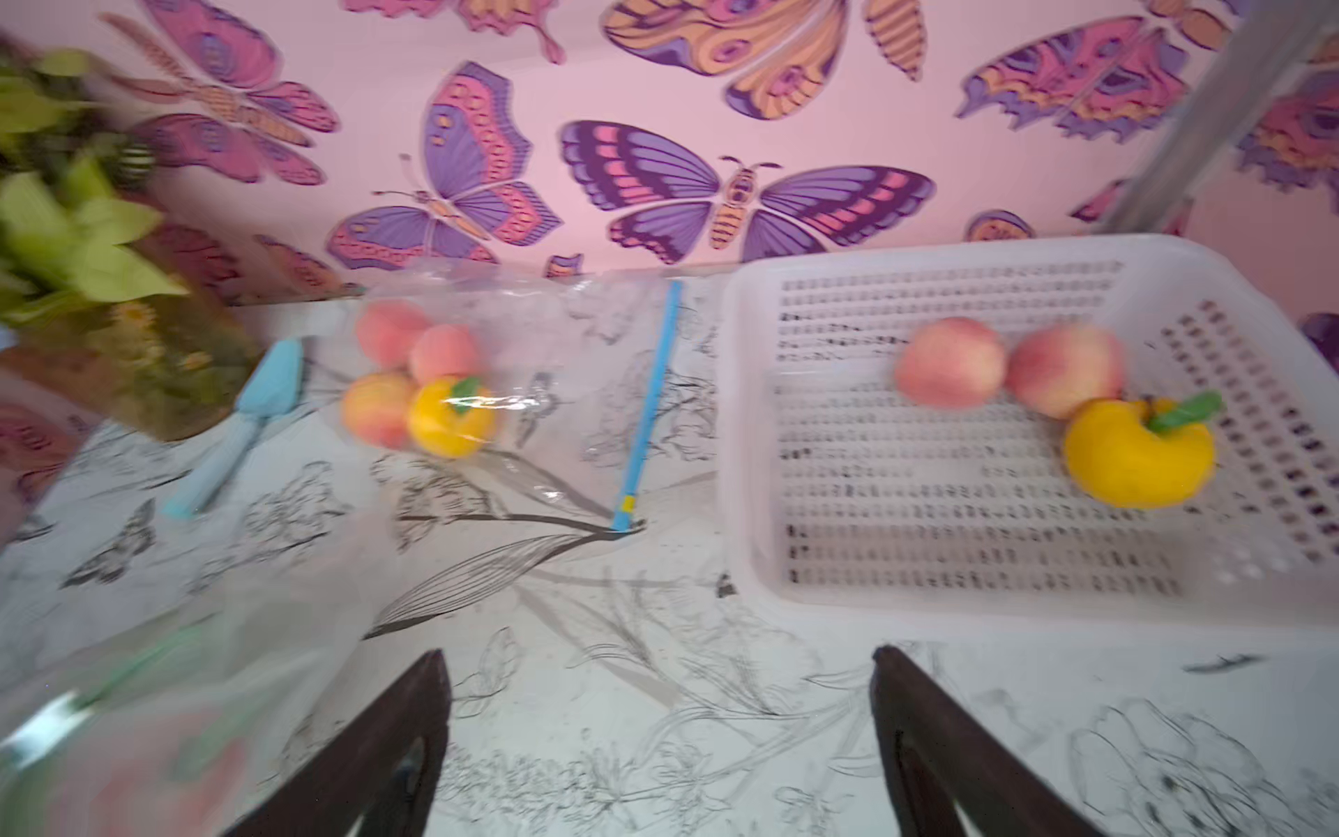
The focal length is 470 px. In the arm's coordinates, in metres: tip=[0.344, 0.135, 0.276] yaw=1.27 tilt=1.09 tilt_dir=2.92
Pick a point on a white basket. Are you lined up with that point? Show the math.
White basket: at (913, 518)
Where the gripper would land if lowered straight down: (723, 745)
Gap right in the picture: about 0.157 m
Gap up in the picture: about 0.136 m
Picture right, in the arm's axes = (cos(yaw), sin(yaw)) = (cos(1.27), sin(1.27)) = (0.296, 0.955)
Picture up, in the arm's axes = (-sin(yaw), cos(yaw)) = (-0.955, 0.296)
Move = gap right * picture right + gap up * picture up = 0.157 * (0.296, 0.955) + 0.136 * (-0.955, 0.296) = (-0.083, 0.190) m
Target = tip + move = (0.344, 0.135) + (-0.083, 0.190) = (0.261, 0.325) m
Length of the move = sqrt((-0.083)^2 + 0.190^2) = 0.207 m
Lined up (within 0.02 m)? 0.207 >= 0.02, so no
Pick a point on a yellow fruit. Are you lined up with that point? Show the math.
Yellow fruit: at (1141, 469)
Where the gripper would land if lowered straight down: (723, 745)
Gap right in the picture: about 0.280 m
Gap up in the picture: about 0.136 m
Picture right, in the arm's axes = (cos(yaw), sin(yaw)) = (cos(1.27), sin(1.27)) = (0.296, 0.955)
Picture up, in the arm's axes = (-sin(yaw), cos(yaw)) = (-0.955, 0.296)
Move = gap right * picture right + gap up * picture up = 0.280 * (0.296, 0.955) + 0.136 * (-0.955, 0.296) = (-0.047, 0.308) m
Target = tip + move = (0.344, 0.135) + (-0.047, 0.308) = (0.297, 0.443) m
Length of the move = sqrt((-0.047)^2 + 0.308^2) = 0.312 m
Lined up (within 0.02 m)? 0.312 >= 0.02, so no
